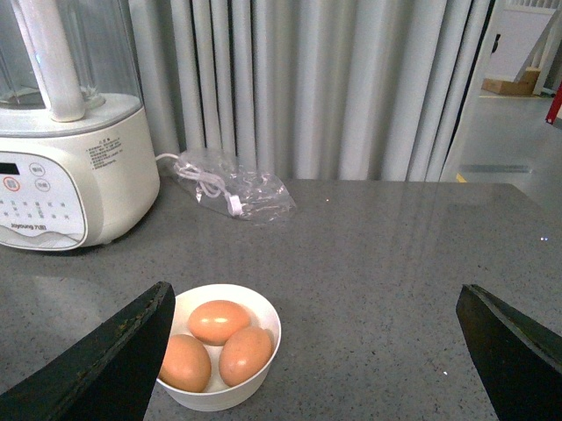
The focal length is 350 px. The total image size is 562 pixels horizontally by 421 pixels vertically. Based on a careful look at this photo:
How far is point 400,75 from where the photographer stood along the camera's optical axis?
2.015ft

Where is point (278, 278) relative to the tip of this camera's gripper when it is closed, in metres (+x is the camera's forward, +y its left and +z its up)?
(0.339, 0.011, -0.058)

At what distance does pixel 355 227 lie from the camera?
54.6cm

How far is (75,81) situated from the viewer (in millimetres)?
388

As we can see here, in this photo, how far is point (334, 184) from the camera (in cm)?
67.8

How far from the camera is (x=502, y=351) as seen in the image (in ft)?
0.271

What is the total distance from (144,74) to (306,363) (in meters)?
0.519

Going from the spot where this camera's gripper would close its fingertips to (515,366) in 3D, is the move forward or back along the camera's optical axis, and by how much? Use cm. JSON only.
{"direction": "back", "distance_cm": 2.1}

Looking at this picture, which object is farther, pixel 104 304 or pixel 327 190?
pixel 327 190

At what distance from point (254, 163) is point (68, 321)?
41.4 centimetres

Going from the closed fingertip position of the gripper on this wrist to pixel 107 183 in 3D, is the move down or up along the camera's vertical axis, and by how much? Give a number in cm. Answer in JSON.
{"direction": "up", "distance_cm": 6.1}

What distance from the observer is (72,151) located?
39.3 centimetres

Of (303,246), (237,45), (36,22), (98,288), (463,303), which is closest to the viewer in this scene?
(463,303)

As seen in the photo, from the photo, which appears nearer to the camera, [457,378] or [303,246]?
[457,378]

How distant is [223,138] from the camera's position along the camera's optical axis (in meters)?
0.649

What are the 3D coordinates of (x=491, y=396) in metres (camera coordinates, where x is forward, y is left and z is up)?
(0.088, -0.053, -0.046)

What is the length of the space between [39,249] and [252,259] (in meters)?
0.273

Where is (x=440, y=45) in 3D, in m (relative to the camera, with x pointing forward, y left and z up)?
(0.567, -0.260, 0.278)

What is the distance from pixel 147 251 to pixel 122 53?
31.2 centimetres

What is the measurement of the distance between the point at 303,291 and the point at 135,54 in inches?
18.34

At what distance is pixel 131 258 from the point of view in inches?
18.45

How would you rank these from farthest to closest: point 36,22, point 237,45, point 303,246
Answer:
point 237,45 > point 303,246 > point 36,22

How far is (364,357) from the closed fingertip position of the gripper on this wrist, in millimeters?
276

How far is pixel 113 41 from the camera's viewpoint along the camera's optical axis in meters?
0.520

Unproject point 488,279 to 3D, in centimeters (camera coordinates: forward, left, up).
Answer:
(44.3, -26.5, -8.3)

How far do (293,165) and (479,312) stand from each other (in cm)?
63.2

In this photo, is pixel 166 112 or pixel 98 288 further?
pixel 166 112
